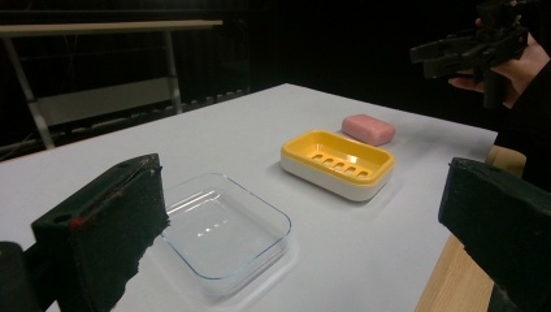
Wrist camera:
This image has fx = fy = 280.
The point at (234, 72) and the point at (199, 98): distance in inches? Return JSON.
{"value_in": 16.3}

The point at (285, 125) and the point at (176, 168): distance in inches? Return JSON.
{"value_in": 8.9}

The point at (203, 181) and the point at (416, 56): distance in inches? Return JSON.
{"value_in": 15.1}

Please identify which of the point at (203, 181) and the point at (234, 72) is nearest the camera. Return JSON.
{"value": "point at (203, 181)"}

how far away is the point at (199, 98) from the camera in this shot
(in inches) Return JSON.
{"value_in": 97.7}

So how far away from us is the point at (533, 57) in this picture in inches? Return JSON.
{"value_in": 14.3}

